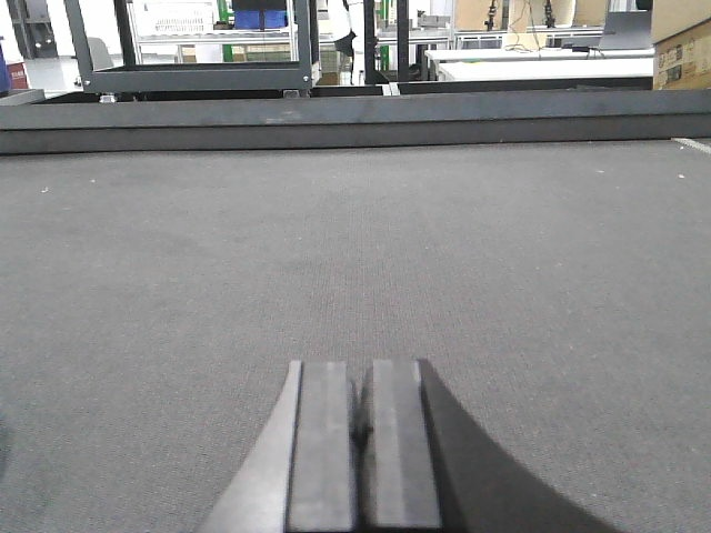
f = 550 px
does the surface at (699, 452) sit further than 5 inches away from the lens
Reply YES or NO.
YES
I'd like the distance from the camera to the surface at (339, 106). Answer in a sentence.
I'd estimate 36.3 inches.
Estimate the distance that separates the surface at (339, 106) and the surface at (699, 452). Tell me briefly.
Somewhere around 29.6 inches.
